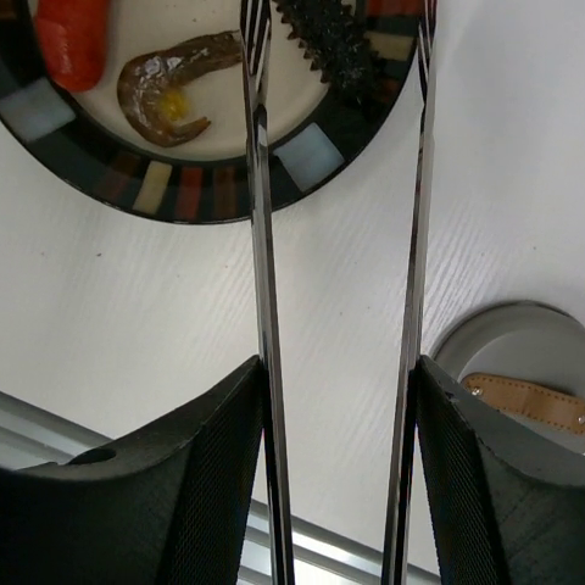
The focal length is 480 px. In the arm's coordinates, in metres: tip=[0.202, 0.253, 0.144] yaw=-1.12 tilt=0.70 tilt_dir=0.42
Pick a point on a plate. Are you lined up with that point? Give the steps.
Plate: pixel (168, 188)
Going straight down, the gripper lands at: (335, 292)
Offset right in the image ≈ -0.087 m
Offset up in the image ≈ 0.057 m
Image right, in the arm's axes = (cos(yaw), sin(yaw)) = (cos(-1.12), sin(-1.12)) = (0.436, -0.900)
Image up, in the arm's axes = (-sin(yaw), cos(yaw)) = (0.900, 0.436)
Move = offset right × image right + offset up × image up = -0.087 × (0.436, -0.900) + 0.057 × (0.900, 0.436) = (0.013, 0.103) m
New position = tip + move = (0.202, 0.253) + (0.013, 0.103) = (0.215, 0.356) m
Length of the move = √(0.013² + 0.103²) = 0.104 m
Lined up (within 0.02 m)? 0.104 ≥ 0.02, so no
